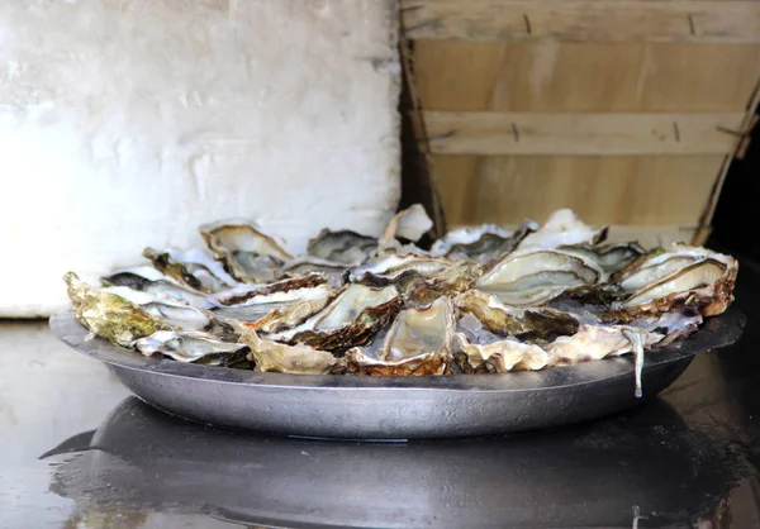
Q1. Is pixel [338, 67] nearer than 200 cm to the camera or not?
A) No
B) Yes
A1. B)

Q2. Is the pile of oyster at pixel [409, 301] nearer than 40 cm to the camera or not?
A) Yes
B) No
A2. B)

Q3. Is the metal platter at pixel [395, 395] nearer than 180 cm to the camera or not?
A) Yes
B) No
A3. A)

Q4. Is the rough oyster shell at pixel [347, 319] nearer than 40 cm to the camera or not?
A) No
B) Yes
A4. A)

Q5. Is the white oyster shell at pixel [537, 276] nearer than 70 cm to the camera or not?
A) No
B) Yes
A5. A)

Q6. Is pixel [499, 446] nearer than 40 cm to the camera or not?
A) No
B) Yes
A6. A)

